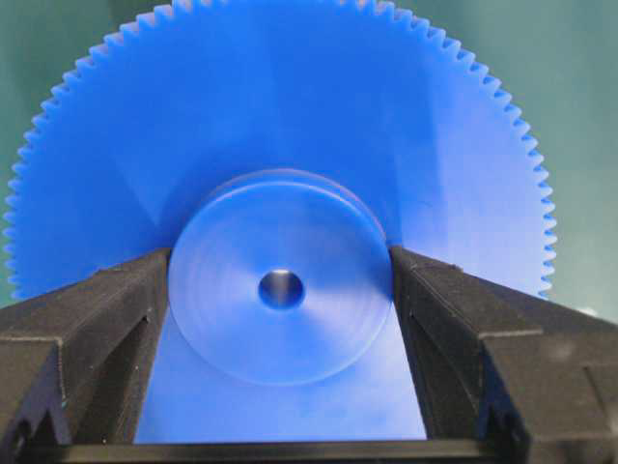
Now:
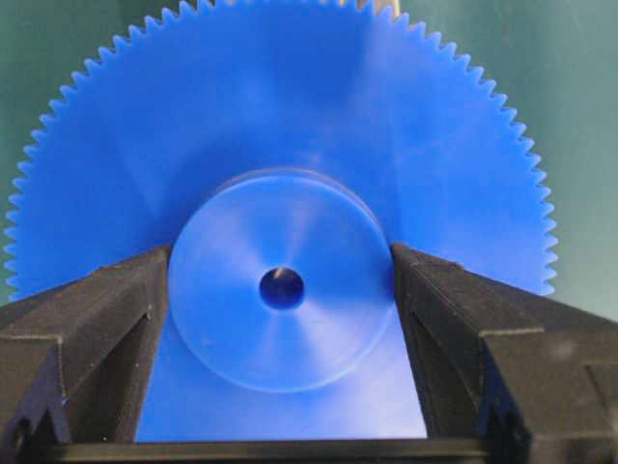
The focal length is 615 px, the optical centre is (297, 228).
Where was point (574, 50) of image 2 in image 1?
out of view
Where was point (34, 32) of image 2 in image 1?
[50, 39]
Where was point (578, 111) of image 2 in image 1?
[492, 30]
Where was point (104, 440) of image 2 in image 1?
on the gripper
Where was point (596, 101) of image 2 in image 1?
[505, 19]
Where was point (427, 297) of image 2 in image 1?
on the gripper
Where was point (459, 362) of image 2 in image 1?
on the gripper
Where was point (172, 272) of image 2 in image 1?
moved
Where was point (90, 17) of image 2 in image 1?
[90, 20]
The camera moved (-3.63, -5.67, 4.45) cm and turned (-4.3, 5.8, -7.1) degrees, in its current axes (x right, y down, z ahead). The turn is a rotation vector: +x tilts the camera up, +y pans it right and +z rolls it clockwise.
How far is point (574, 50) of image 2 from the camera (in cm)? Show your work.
Match in image 1: out of view, so can't triangulate
Estimated depth: about 23.1 cm
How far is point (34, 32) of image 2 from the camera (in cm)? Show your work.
Match in image 1: (50, 39)
Lens distortion: small
Without the rotation = (50, 39) rotated by (4.3, -5.8, 7.1) degrees = (-3, -59)
Parallax in y = -59 - 32 = -91 px
Pixels from centre = -59 - 228 = -287 px
Depth = (focal length * move down - pixels from centre * move ahead) / parallax = (615 * (-5.67) - (-287) * 4.45) / (-91) = (-3487.05 - (-1277.15)) / (-91) = -2209.9 / (-91) = 24.3 cm
